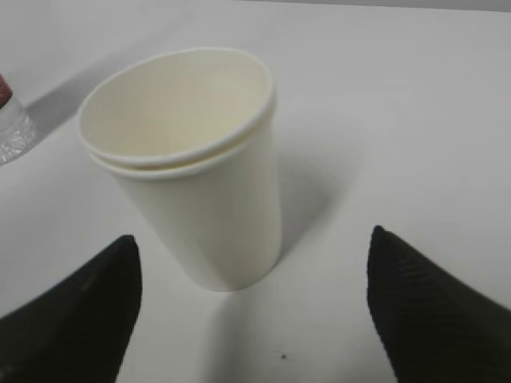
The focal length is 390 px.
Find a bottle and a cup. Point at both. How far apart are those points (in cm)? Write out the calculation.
Bottle: at (17, 125), depth: about 29.6 cm
Cup: at (176, 125), depth: about 17.8 cm
Offset in the image plane: about 14.4 cm
Depth offset = 29.6 - 17.8 = 11.8 cm
Distance = sqrt(offset in the image plane^2 + depth offset^2) = sqrt(14.4^2 + 11.8^2) = 18.6 cm
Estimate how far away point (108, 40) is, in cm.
44.9
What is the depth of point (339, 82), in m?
0.305
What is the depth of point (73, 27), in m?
0.496
